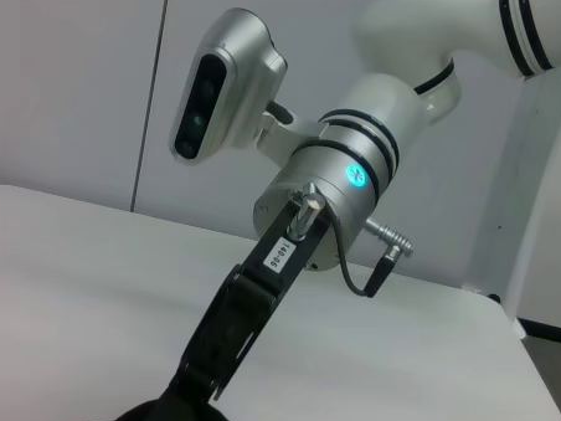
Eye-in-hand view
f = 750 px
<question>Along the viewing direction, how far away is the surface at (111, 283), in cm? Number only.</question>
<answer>64.1</answer>
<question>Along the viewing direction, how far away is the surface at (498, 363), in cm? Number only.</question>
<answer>65.8</answer>
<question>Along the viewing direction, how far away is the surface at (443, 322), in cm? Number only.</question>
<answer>72.1</answer>
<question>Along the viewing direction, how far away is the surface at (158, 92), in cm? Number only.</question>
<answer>81.1</answer>
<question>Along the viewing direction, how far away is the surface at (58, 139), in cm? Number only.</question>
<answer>83.2</answer>
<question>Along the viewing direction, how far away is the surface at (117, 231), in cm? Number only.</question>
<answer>76.8</answer>
